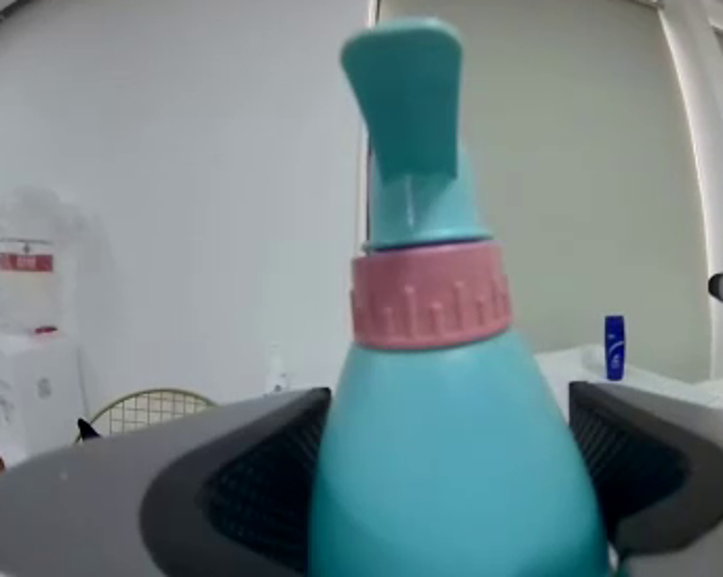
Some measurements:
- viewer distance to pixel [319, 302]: 0.904m.
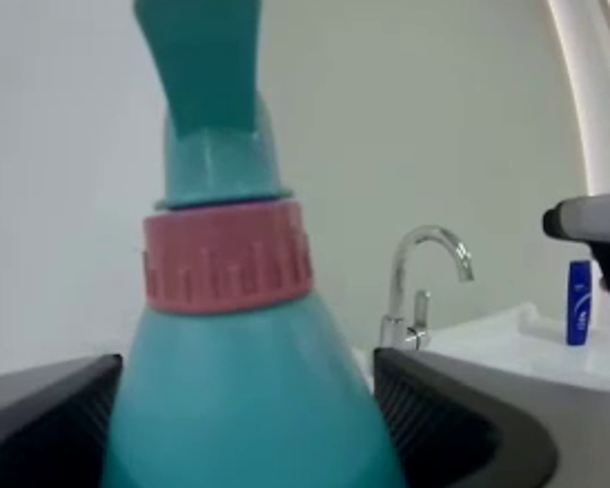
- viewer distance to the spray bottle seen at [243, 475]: 0.056m.
